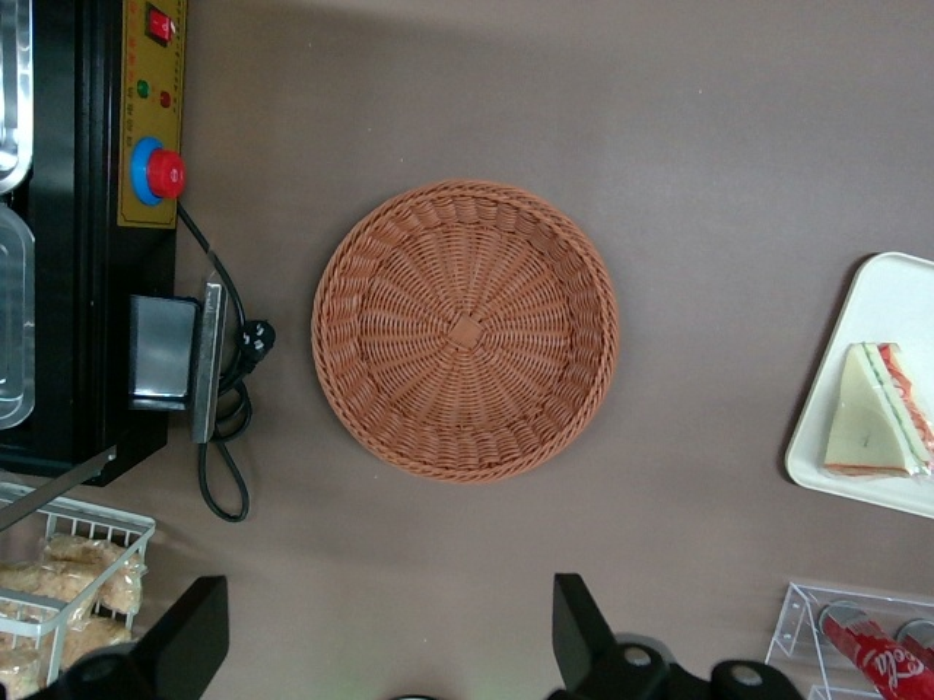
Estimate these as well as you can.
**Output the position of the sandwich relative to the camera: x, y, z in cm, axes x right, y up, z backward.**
[40.7, -7.3, -55.8]

